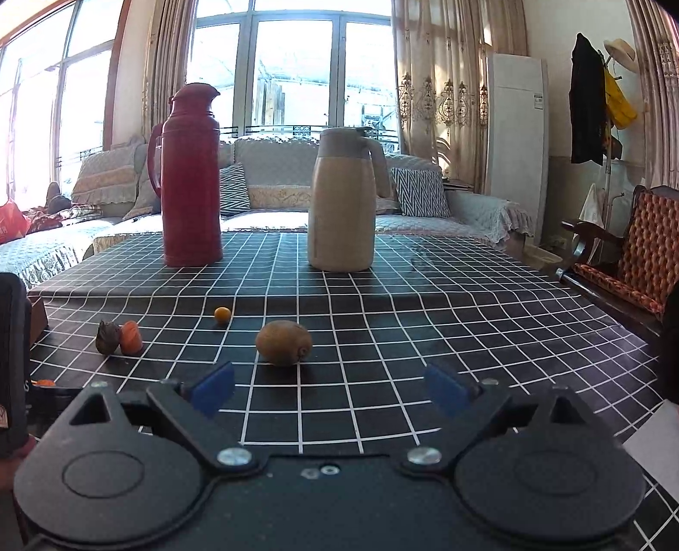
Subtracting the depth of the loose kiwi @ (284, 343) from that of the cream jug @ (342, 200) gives 24 centimeters.
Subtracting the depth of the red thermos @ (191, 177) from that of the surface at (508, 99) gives 124 centimeters.
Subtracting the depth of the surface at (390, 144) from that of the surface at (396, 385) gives -217 centimeters.
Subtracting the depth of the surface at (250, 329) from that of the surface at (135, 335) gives -8 centimeters.
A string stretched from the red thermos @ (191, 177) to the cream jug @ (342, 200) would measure 30 centimeters.
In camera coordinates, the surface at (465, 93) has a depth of 218 centimeters.
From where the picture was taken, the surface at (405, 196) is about 198 centimeters away.
